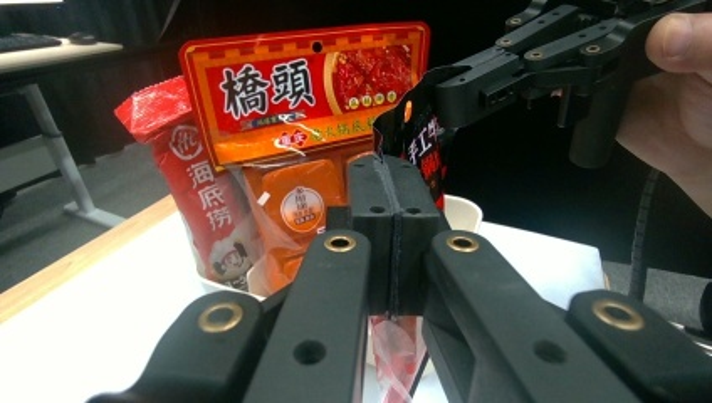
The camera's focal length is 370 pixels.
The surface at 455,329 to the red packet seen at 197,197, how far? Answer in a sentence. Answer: Between the surface at 455,329 and the red packet seen at 197,197, the distance is 25.0 cm.
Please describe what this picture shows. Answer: The picture shows a dark robotic gripper in front of several packaged food products with Chinese lettering on a white table, while a hand holds another dark mechanical gripper at the upper right.
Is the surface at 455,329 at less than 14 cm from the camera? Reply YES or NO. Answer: YES
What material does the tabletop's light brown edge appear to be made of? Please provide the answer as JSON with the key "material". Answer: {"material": "wood"}
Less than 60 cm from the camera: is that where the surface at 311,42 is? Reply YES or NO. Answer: YES
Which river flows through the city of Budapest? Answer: The Danube flows through Budapest.
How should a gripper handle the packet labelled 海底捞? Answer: It should grasp the packet gently but securely, avoiding excessive squeezing that could burst the packaging.
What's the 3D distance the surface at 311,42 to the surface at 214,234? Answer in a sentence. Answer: The direct distance between the surface at 311,42 and the surface at 214,234 works out to 16.7 cm.
